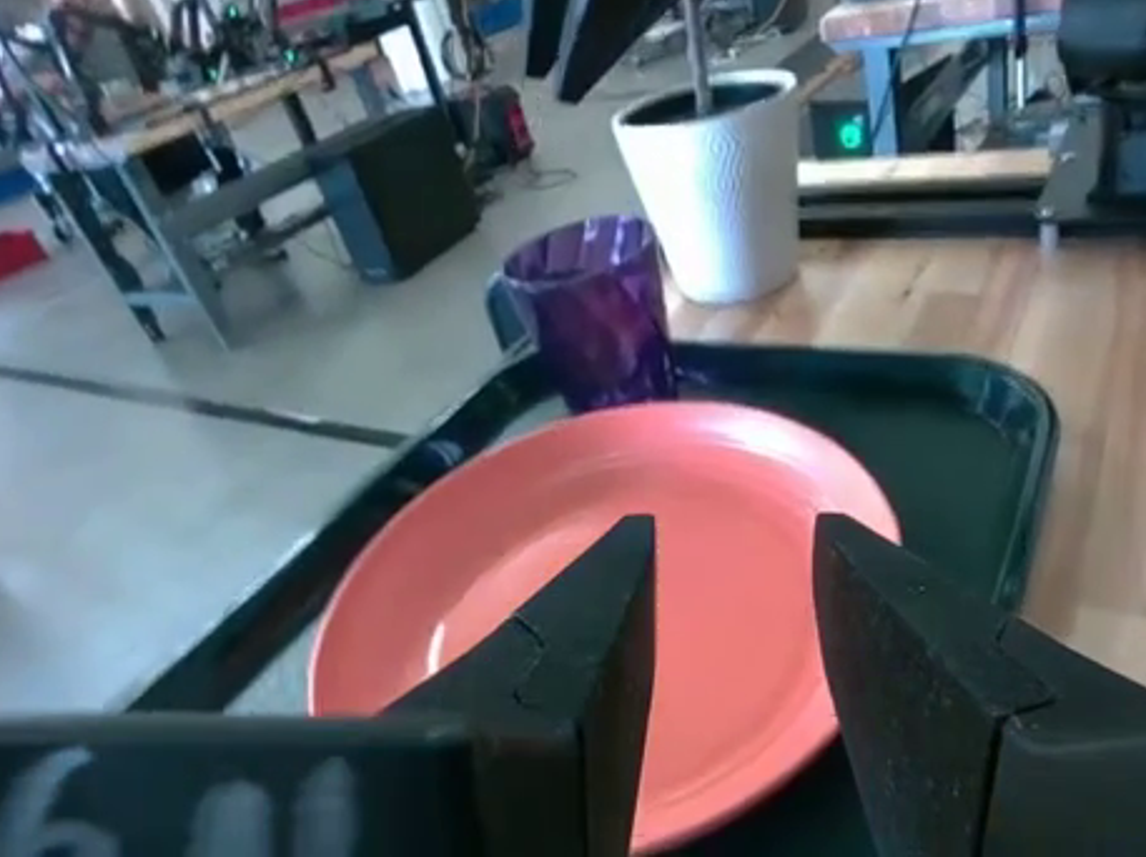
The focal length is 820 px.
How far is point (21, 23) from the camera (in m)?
3.323
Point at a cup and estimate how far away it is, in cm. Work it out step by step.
Location: (583, 281)
Edge pixels: (528, 324), (662, 303)
Size in the image = sqrt((662 - 528)^2 + (324 - 303)^2) = 136 px
Actual size ≈ 7.7 cm
Distance from the camera = focal length * actual size / size in the image = 820 * 7.7 / 136 = 46.4 cm
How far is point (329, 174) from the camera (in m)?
3.451
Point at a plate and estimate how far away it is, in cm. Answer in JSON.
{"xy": [718, 467], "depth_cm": 42.0}
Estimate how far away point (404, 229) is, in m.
3.589
